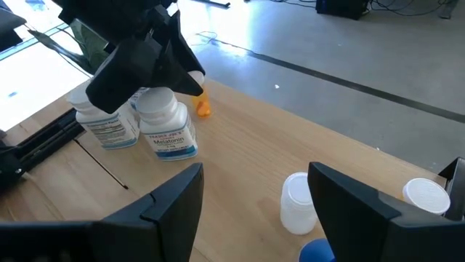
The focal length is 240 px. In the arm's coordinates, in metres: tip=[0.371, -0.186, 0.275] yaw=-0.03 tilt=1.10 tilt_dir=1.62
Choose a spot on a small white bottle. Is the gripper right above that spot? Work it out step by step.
Small white bottle: at (299, 217)
Going straight down, the gripper lands at: (272, 253)
Offset right in the image: about 0.025 m
Offset up in the image: about 0.015 m
Image right, in the arm's axes = (cos(yaw), sin(yaw)) = (cos(-0.03), sin(-0.03)) = (1.000, -0.030)
Image up, in the arm's axes = (-sin(yaw), cos(yaw)) = (0.030, 1.000)
Move = offset right * image right + offset up * image up = 0.025 * (1.000, -0.030) + 0.015 * (0.030, 1.000) = (0.025, 0.014) m
Goal = tip + move = (0.371, -0.186) + (0.025, 0.014) = (0.396, -0.172) m
Distance to move = sqrt(0.025^2 + 0.014^2) = 0.029 m
Lined up (within 0.02 m)? 0.029 >= 0.02, so no
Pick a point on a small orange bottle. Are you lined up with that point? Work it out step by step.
Small orange bottle: at (200, 100)
Going straight down, the gripper lands at: (272, 253)
Offset right in the image: about -0.075 m
Offset up in the image: about 0.182 m
Image right, in the arm's axes = (cos(yaw), sin(yaw)) = (cos(-0.03), sin(-0.03)) = (1.000, -0.030)
Image up, in the arm's axes = (-sin(yaw), cos(yaw)) = (0.030, 1.000)
Move = offset right * image right + offset up * image up = -0.075 * (1.000, -0.030) + 0.182 * (0.030, 1.000) = (-0.070, 0.184) m
Goal = tip + move = (0.371, -0.186) + (-0.070, 0.184) = (0.301, -0.002) m
Distance to move = sqrt((-0.070)^2 + 0.184^2) = 0.197 m
Lined up (within 0.02 m)? 0.197 >= 0.02, so no
